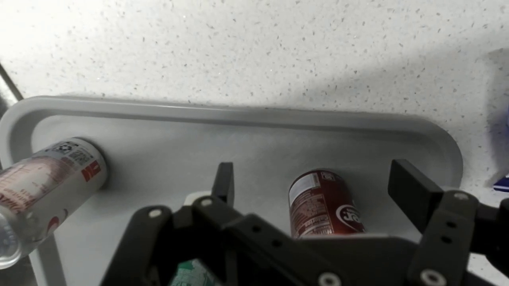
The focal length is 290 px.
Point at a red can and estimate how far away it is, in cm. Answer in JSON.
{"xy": [324, 213], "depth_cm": 20.8}
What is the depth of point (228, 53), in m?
0.242
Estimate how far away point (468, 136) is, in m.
0.256
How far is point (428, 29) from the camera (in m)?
0.227
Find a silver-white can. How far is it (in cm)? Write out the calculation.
Pixel: (50, 182)
Edge pixels: (10, 167), (61, 223)
Apparent size = √((61 − 10)² + (223 − 167)²) = 76 px
Real size ≈ 5.4 cm
Distance from the camera = focal length × real size / apparent size = 290 × 5.4 / 76 = 20.6 cm
